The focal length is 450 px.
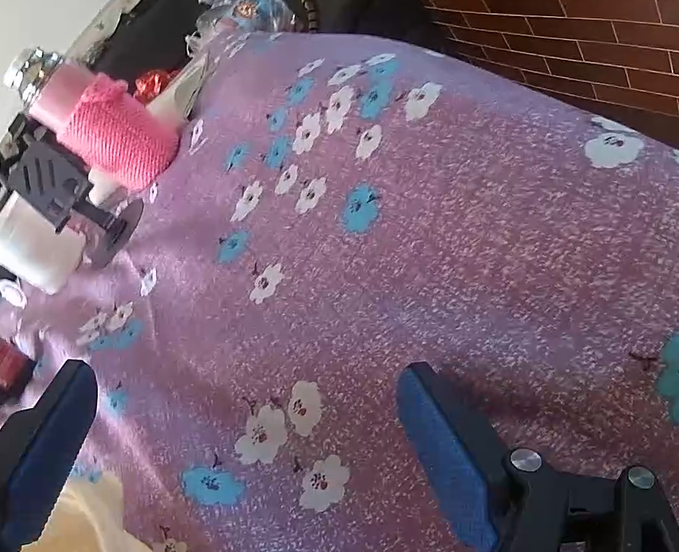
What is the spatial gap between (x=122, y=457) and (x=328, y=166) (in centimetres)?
19.1

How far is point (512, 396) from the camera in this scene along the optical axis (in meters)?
0.115

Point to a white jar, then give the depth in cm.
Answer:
[30, 243], 39.7 cm

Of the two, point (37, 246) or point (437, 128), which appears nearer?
point (437, 128)

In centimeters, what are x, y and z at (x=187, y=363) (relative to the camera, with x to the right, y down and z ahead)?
(-7.6, 4.6, 21.7)

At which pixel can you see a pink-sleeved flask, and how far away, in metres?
(100,126), 0.348 metres

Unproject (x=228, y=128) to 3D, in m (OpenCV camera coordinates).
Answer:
(-0.084, -0.114, 0.327)

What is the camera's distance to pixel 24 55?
29.6cm

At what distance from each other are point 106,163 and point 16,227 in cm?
13.5

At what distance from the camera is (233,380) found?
0.191 meters

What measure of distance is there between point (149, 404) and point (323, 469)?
0.394ft

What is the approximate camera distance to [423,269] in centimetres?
15.8

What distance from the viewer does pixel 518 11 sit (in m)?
0.724

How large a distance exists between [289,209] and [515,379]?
0.505ft

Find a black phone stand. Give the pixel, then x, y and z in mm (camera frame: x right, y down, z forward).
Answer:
(66, 193), at (-254, -76, 359)

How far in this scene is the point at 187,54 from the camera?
1242mm

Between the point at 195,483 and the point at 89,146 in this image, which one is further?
the point at 89,146

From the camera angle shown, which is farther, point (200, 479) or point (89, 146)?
point (89, 146)

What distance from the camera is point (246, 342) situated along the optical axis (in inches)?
7.85

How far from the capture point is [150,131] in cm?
38.1
